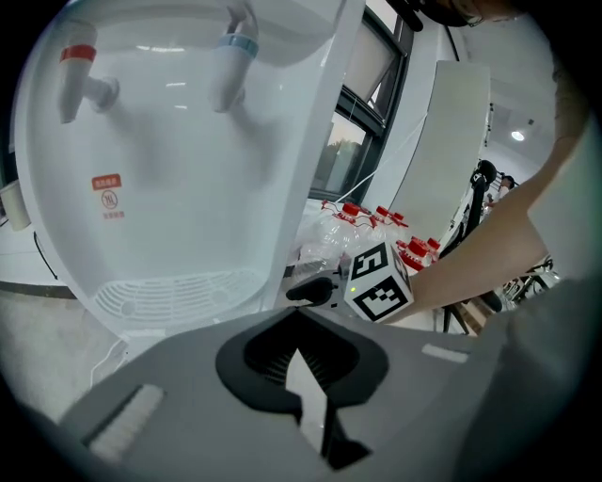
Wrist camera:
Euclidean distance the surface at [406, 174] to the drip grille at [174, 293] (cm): 126.8
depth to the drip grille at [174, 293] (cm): 12.9
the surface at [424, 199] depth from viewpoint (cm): 73.6
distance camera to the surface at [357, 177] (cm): 113.2
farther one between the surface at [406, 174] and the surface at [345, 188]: surface at [345, 188]
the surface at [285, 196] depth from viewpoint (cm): 13.6
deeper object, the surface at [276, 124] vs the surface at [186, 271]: surface at [186, 271]
